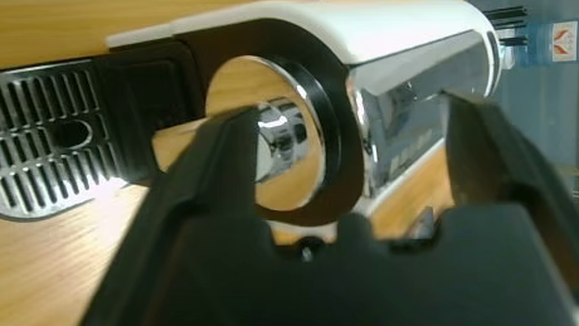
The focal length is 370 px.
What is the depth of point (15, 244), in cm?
21.8
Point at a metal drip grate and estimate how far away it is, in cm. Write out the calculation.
Pixel: (30, 139)
Endpoints: (11, 71), (51, 214)
Size in pixels = sqrt((51 - 11)**2 + (214 - 71)**2) = 148 px
Physical size ~ 8.1 cm
Depth = focal length * physical size / size in pixels = 370 * 8.1 / 148 = 20.2 cm
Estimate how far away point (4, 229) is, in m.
0.213
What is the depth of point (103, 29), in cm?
25.4
